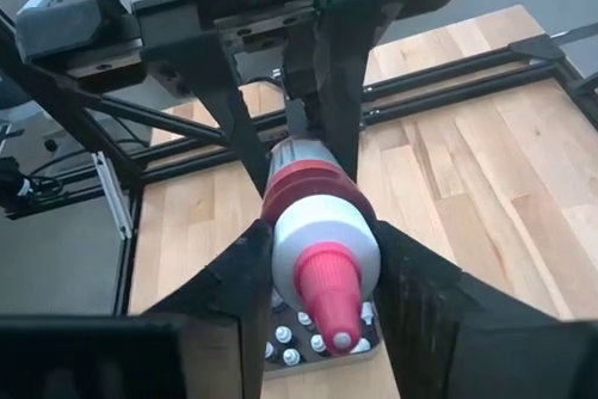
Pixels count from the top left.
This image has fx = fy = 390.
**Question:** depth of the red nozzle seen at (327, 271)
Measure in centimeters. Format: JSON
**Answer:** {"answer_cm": 8.5}

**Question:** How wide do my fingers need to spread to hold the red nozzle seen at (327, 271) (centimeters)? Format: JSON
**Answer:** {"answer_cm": 1.2}

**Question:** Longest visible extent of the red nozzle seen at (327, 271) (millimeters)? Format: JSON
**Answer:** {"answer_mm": 24}

